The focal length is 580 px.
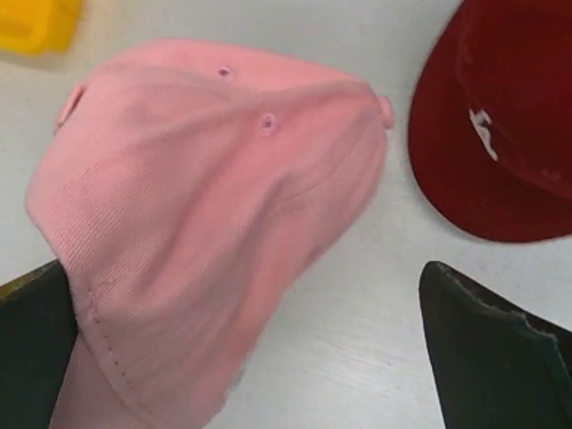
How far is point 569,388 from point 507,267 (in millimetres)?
400

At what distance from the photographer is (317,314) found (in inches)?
18.86

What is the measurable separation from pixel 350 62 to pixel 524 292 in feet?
0.750

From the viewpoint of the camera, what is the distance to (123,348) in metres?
0.151

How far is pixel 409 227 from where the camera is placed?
466mm

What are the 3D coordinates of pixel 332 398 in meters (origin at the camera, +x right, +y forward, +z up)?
(0.038, 0.477, -0.152)

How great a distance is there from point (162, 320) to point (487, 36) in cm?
20.4

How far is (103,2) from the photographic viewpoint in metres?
0.512

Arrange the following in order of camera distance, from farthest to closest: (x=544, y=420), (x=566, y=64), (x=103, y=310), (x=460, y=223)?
(x=460, y=223) > (x=566, y=64) > (x=103, y=310) > (x=544, y=420)

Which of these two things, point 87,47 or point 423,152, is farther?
point 87,47

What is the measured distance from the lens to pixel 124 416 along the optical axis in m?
0.162

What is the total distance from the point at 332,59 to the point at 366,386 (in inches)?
10.61

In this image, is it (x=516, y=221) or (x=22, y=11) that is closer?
(x=516, y=221)

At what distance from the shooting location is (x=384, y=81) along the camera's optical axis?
468mm

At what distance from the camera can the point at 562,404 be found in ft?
0.255

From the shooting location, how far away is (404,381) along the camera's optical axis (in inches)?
18.38

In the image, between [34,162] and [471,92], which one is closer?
[471,92]

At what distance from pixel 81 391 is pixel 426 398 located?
1.212 ft

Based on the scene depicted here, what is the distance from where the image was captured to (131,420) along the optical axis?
0.164 m

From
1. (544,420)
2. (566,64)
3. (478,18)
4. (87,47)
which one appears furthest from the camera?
(87,47)

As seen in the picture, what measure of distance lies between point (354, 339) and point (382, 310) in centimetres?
3.4

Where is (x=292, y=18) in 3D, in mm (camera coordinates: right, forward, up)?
(5, 481, 164)

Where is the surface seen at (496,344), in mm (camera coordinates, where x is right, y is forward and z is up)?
(37, 101, -23)
